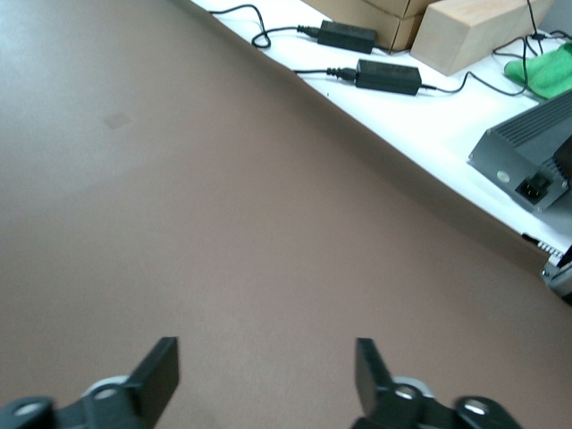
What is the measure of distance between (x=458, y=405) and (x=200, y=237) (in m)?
0.294

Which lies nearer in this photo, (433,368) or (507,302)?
(433,368)

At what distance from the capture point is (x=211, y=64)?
55.7 cm

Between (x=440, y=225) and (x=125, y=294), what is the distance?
1.107 feet

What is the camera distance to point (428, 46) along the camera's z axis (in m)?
0.626

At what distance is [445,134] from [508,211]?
0.151 metres

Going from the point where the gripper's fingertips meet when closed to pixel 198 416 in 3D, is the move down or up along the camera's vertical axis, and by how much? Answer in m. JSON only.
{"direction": "down", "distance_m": 0.088}

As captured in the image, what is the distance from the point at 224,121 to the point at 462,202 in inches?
12.80

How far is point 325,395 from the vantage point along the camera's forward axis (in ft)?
0.908

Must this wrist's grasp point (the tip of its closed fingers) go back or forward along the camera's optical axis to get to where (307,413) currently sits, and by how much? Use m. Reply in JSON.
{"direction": "forward", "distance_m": 0.104}

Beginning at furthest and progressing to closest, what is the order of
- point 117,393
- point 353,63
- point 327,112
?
point 353,63 > point 327,112 > point 117,393

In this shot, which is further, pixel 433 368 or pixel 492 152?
pixel 492 152

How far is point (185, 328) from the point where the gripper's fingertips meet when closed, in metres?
0.160

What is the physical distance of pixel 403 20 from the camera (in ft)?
2.001

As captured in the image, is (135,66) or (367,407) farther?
(135,66)

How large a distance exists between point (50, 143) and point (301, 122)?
319 mm

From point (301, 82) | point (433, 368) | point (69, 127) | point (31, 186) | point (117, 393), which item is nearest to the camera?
point (117, 393)

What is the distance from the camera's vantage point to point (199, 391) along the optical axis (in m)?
0.270

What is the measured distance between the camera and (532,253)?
379mm

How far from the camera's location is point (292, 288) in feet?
1.088

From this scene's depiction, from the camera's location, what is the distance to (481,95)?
598 mm

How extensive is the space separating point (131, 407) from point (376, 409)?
0.073 meters

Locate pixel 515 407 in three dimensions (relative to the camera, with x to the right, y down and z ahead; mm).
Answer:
(186, 156, 282)

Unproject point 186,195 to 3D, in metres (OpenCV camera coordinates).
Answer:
(-0.115, -0.026, 0.389)

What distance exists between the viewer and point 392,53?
0.653 metres

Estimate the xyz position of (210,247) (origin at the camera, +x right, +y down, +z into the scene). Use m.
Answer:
(-0.079, 0.029, 0.351)

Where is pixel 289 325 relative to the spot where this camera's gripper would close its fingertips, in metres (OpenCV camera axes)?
(0.011, 0.034, 0.145)
